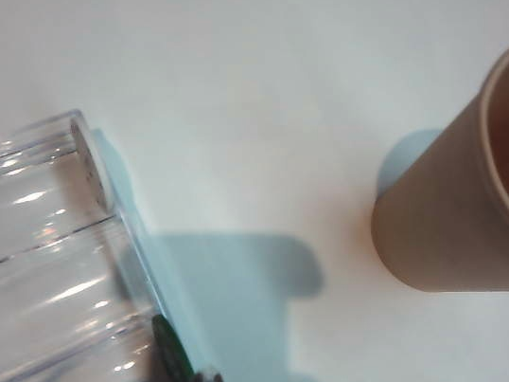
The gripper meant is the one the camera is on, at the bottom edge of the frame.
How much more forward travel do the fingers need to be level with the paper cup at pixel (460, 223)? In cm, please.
The paper cup at pixel (460, 223) is 4.7 centimeters ahead.

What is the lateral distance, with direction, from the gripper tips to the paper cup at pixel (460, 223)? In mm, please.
Maybe 71 millimeters right.

